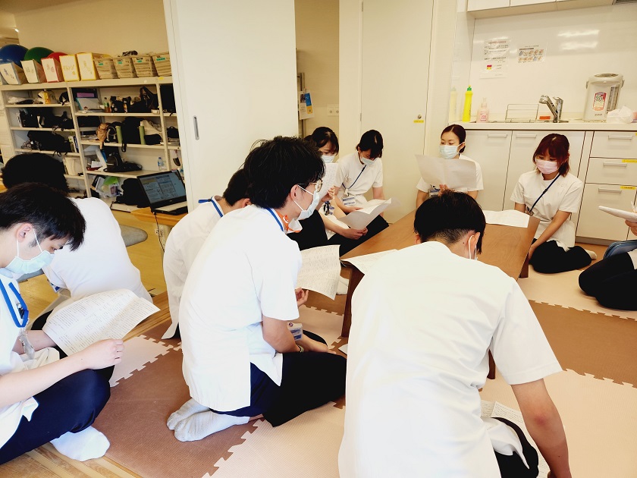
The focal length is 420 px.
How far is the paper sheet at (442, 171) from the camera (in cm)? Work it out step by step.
Opposite edges: (419, 171), (476, 176)
True size: about 36.2 cm
Size in pixels = sqrt((476 - 419)^2 + (176 - 171)^2) = 57 px
Distance from the camera = focal length * true size / size in pixels = 420 * 36.2 / 57 = 266.7 cm
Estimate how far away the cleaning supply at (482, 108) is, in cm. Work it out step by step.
Opposite edges: (484, 97), (482, 122)
True size: about 18.6 cm
Size in pixels = sqrt((484 - 482)^2 + (122 - 97)^2) = 25 px
Distance from the camera = focal length * true size / size in pixels = 420 * 18.6 / 25 = 312.5 cm
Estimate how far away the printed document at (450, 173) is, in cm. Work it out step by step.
Opposite edges: (419, 171), (476, 176)
True size: about 36.2 cm
Size in pixels = sqrt((476 - 419)^2 + (176 - 171)^2) = 57 px
Distance from the camera = focal length * true size / size in pixels = 420 * 36.2 / 57 = 266.7 cm
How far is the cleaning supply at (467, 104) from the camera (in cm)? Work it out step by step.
Opposite edges: (470, 86), (465, 122)
True size: about 28.9 cm
Size in pixels = sqrt((470 - 465)^2 + (122 - 86)^2) = 36 px
Distance from the camera = focal length * true size / size in pixels = 420 * 28.9 / 36 = 337.2 cm
